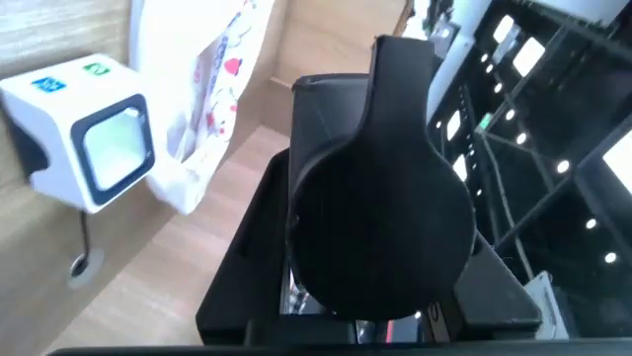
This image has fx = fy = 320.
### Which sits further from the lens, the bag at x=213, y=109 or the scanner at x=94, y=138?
The bag.

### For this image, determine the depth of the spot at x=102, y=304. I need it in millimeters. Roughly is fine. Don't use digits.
Four hundred seventy-four millimetres.

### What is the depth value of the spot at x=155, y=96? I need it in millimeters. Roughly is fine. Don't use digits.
Three hundred fifty-eight millimetres.

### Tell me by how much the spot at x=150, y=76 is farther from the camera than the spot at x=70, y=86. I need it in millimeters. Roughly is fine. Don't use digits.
Seventy-nine millimetres.

